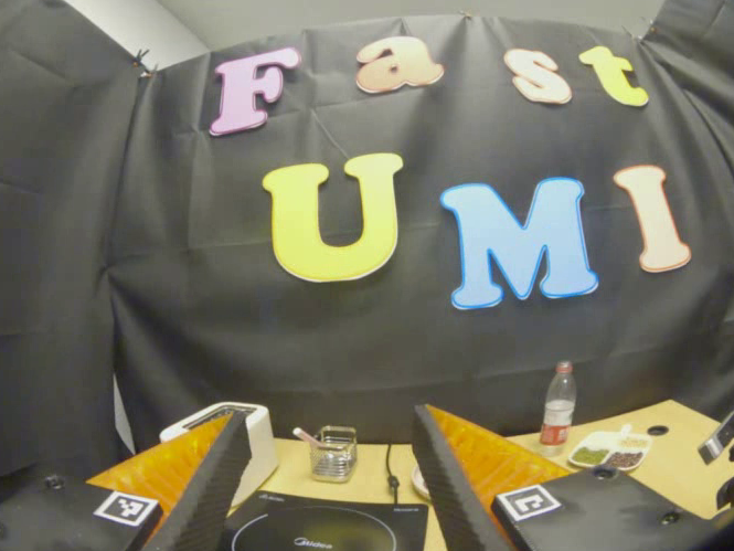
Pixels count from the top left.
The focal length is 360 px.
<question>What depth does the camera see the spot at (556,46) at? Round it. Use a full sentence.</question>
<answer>Along the camera's viewing axis, the spot at (556,46) is 80 cm out.</answer>
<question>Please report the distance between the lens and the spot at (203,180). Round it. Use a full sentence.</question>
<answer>By my estimate, the spot at (203,180) is 87 cm from the camera.</answer>
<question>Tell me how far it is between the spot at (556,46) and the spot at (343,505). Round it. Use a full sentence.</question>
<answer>The 3D distance between the spot at (556,46) and the spot at (343,505) comes to 145 cm.</answer>
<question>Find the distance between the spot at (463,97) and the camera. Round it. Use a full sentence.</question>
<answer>The distance from the camera to the spot at (463,97) is 82 cm.</answer>
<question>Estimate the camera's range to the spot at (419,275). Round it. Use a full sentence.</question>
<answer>The spot at (419,275) lies at roughly 78 cm from the camera.</answer>
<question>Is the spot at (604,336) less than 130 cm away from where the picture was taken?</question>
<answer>yes</answer>
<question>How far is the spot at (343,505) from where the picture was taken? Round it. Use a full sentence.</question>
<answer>From where the picture was taken, the spot at (343,505) is about 42 cm away.</answer>
